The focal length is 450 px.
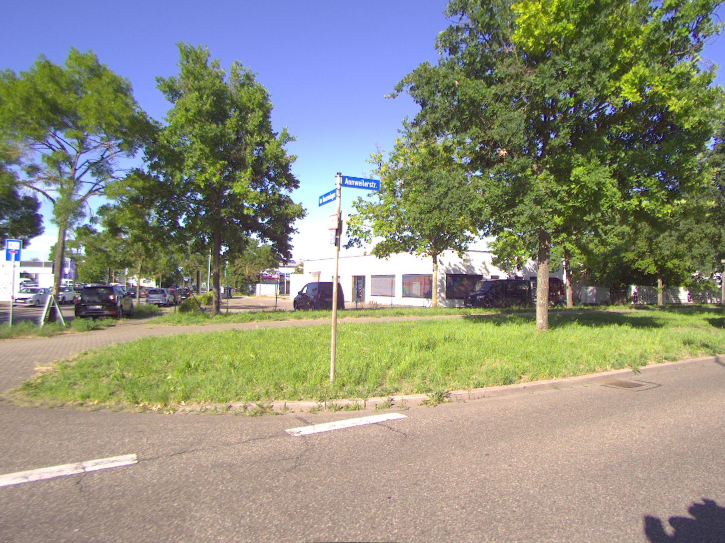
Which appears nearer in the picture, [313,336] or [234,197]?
[313,336]

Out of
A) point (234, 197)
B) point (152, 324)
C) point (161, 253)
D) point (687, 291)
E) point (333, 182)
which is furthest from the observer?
point (687, 291)

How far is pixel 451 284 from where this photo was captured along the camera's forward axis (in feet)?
117

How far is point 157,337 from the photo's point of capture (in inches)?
437

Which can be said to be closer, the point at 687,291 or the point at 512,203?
the point at 512,203

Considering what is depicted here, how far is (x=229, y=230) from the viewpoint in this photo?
676 inches

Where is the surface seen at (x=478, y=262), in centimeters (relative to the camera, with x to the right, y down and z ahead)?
(964, -70, 3716)

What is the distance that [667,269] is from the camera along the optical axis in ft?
140

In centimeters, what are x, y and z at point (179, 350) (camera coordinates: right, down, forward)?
(-375, 156, 906)

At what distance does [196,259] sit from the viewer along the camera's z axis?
55.7 metres

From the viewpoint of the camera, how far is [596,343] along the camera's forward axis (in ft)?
32.2

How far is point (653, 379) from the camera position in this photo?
24.5 ft

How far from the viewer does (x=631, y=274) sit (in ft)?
138

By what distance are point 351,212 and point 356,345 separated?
15658 mm

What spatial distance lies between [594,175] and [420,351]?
5.05 m

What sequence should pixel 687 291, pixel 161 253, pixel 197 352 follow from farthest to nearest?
1. pixel 687 291
2. pixel 161 253
3. pixel 197 352

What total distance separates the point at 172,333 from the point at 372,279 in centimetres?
3113

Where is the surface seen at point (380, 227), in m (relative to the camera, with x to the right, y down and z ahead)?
(0.93, -2.16, 22.75)

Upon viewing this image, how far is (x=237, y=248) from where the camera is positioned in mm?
21432

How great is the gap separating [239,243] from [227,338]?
23.5 feet

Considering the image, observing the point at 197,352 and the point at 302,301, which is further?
the point at 302,301

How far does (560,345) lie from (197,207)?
13.9 m

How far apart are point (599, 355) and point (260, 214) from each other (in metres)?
12.5
